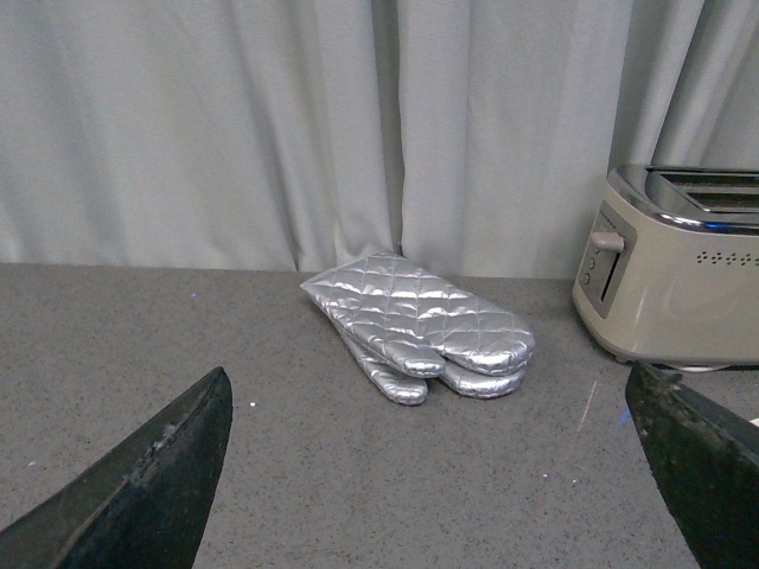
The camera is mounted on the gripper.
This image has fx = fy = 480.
### Longest side of the silver quilted mitt located at (420,326) — how long, in cm? Tell me briefly.
I'd put the silver quilted mitt located at (420,326) at 28.0 cm.

